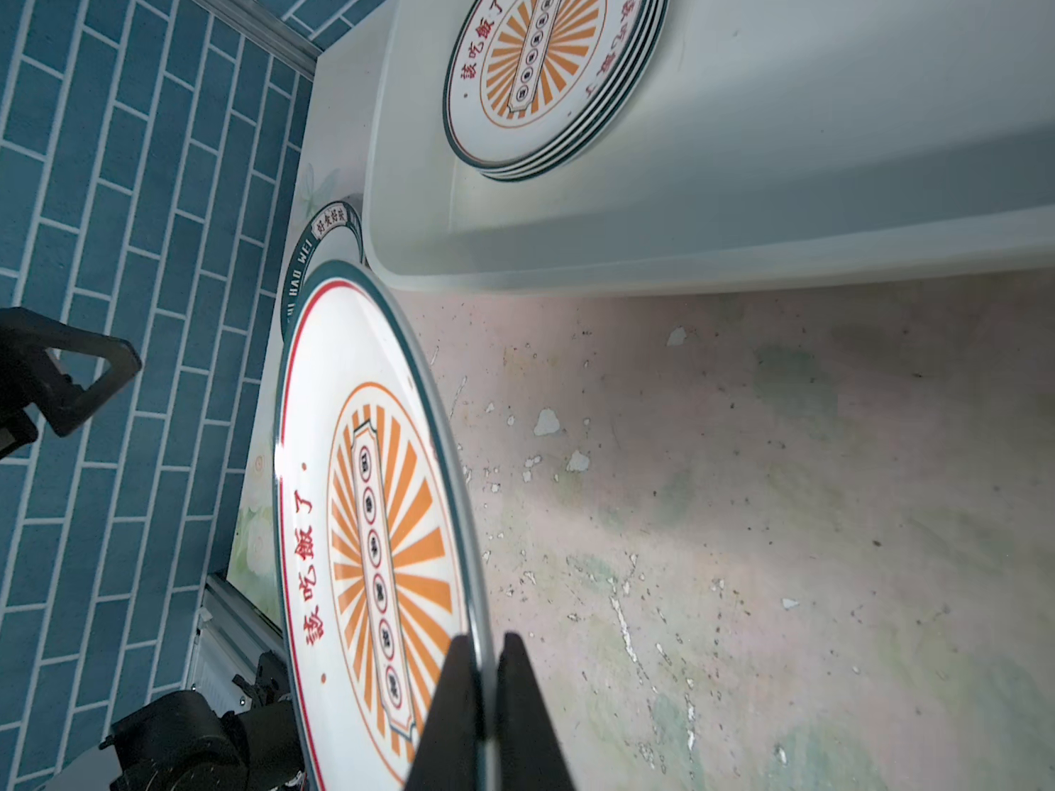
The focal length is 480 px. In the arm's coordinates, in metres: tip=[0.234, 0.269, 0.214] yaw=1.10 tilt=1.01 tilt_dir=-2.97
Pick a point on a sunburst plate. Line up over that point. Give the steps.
Sunburst plate: pixel (377, 515)
Going straight down, the gripper lands at: (759, 580)
Offset right in the image ~ -0.069 m
Offset up in the image ~ 0.027 m
Image right, in the arm's axes = (cos(yaw), sin(yaw)) = (cos(1.10), sin(1.10)) = (0.454, 0.891)
Image up, in the arm's axes = (-sin(yaw), cos(yaw)) = (-0.891, 0.454)
Move = offset right * image right + offset up * image up = -0.069 * (0.454, 0.891) + 0.027 * (-0.891, 0.454) = (-0.055, -0.049) m
New position = tip + move = (0.234, 0.269) + (-0.055, -0.049) = (0.179, 0.220) m
Distance to move = sqrt((-0.055)**2 + (-0.049)**2) = 0.074 m
Already lined up (within 0.02 m)? 0.074 >= 0.02, so no
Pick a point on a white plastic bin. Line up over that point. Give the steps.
White plastic bin: pixel (821, 160)
Going straight down, the gripper lands at: (759, 580)
Offset right in the image ~ 0.059 m
Offset up in the image ~ 0.185 m
Image right, in the arm's axes = (cos(yaw), sin(yaw)) = (cos(1.10), sin(1.10)) = (0.454, 0.891)
Image up, in the arm's axes = (-sin(yaw), cos(yaw)) = (-0.891, 0.454)
Move = offset right * image right + offset up * image up = 0.059 * (0.454, 0.891) + 0.185 * (-0.891, 0.454) = (-0.138, 0.137) m
New position = tip + move = (0.234, 0.269) + (-0.138, 0.137) = (0.096, 0.406) m
Distance to move = sqrt((-0.138)**2 + 0.137**2) = 0.194 m
Already lined up (within 0.02 m)? 0.194 >= 0.02, so no
